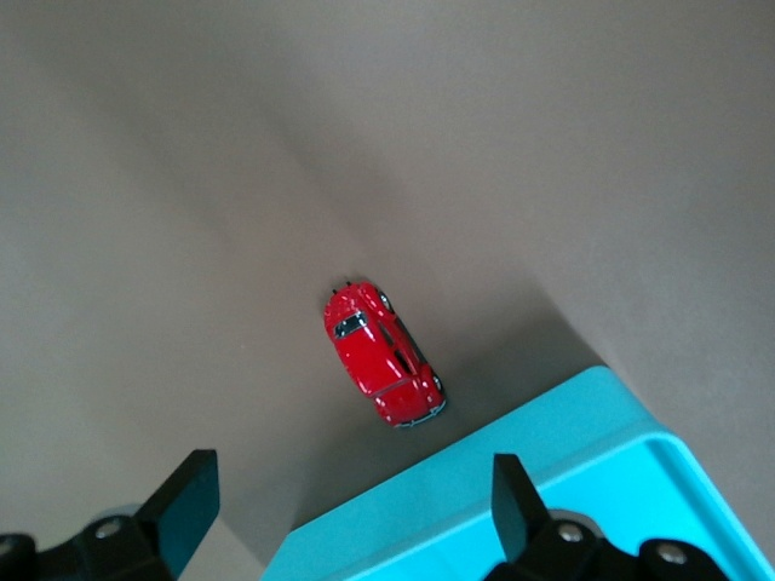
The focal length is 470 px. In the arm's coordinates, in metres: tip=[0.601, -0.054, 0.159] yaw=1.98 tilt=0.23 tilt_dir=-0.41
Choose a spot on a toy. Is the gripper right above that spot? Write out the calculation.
Toy: pixel (380, 356)
Spot straight below the gripper: (410, 319)
Offset right in the picture ≈ -0.018 m
Offset up in the picture ≈ -0.021 m
Picture right, in the arm's axes = (cos(yaw), sin(yaw)) = (cos(1.98), sin(1.98)) = (-0.398, 0.917)
Picture up, in the arm's axes = (-sin(yaw), cos(yaw)) = (-0.917, -0.398)
Move = offset right * picture right + offset up * picture up = -0.018 * (-0.398, 0.917) + (-0.021) * (-0.917, -0.398) = (0.026, -0.008) m
New position = tip + move = (0.601, -0.054) + (0.026, -0.008) = (0.627, -0.062) m
Distance to move = sqrt(0.026^2 + (-0.008)^2) = 0.027 m
Lined up (within 0.02 m)? 0.027 >= 0.02, so no
